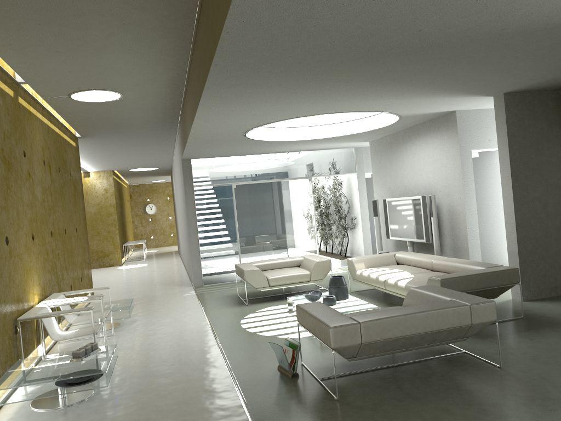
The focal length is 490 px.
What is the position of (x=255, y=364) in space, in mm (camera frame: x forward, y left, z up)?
(4789, 251, -1520)

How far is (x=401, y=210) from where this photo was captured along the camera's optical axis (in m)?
8.76

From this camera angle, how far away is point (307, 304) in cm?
462

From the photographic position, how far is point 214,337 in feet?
19.6

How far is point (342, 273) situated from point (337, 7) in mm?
7652

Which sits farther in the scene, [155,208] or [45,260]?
[155,208]

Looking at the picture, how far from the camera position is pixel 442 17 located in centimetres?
329

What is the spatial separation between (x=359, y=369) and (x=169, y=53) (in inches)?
149

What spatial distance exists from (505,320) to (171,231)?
21040 mm

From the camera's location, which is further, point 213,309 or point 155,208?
point 155,208

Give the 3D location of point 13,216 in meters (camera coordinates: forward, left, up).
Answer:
(5.17, 2.84, -0.07)

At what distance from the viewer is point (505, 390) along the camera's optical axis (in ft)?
11.9

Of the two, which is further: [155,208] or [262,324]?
[155,208]

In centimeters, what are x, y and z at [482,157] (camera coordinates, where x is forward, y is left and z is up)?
(756, -314, 83)

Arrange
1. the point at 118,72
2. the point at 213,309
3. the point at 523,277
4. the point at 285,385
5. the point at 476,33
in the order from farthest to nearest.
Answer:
the point at 213,309
the point at 523,277
the point at 118,72
the point at 285,385
the point at 476,33

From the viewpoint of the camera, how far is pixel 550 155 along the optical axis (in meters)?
6.41

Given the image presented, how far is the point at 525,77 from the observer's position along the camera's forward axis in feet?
17.8

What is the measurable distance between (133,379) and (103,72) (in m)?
3.47

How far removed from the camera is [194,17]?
14.4 ft

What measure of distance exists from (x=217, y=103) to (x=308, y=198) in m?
5.79

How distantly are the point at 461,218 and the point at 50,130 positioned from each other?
6399mm

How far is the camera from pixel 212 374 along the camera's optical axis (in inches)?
182

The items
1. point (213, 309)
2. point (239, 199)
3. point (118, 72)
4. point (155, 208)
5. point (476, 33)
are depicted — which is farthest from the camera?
point (155, 208)
